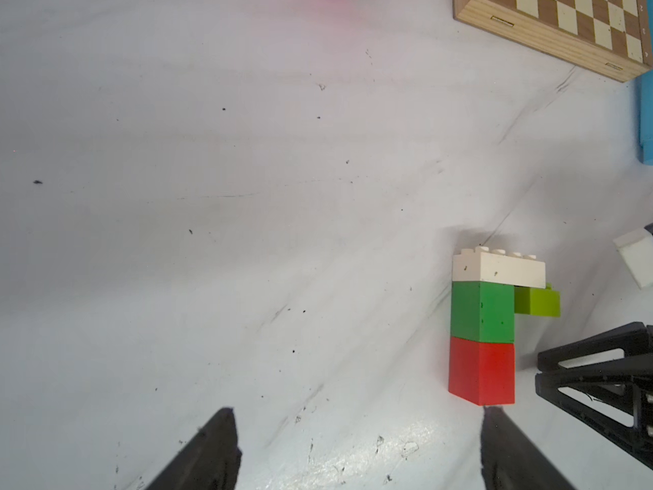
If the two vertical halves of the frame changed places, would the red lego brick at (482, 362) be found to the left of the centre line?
yes
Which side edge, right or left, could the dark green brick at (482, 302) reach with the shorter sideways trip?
right
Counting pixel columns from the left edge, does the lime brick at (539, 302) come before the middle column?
no
